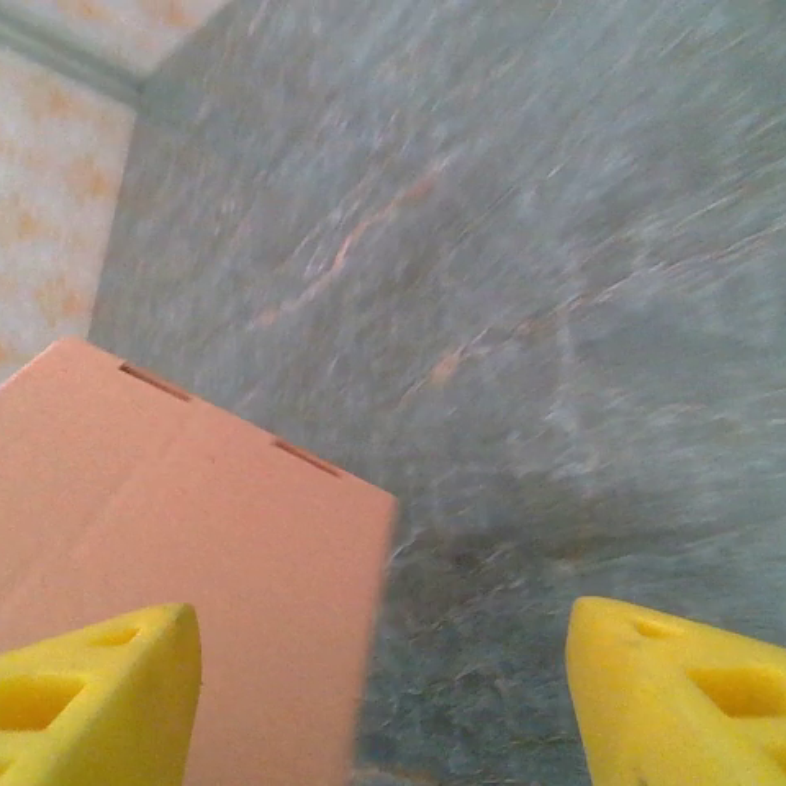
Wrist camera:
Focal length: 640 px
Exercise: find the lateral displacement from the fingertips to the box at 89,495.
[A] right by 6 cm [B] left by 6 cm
B
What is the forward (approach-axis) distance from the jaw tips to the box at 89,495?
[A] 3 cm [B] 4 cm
B
